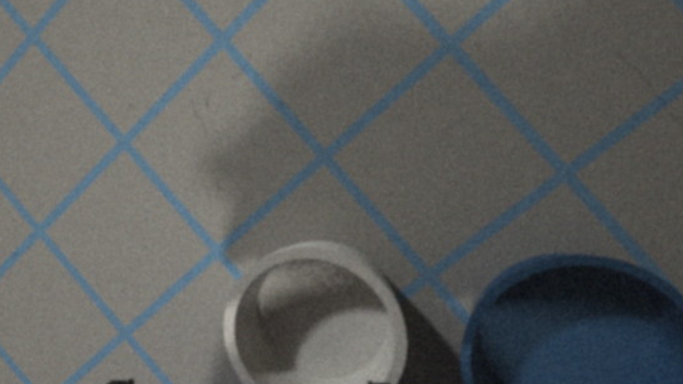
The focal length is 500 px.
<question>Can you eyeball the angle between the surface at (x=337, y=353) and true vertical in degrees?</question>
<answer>90</answer>
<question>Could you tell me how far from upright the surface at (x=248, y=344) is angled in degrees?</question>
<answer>9</answer>
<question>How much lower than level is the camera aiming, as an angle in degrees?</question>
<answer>78</answer>
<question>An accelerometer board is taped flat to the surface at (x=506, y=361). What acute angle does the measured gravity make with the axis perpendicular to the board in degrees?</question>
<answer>0</answer>
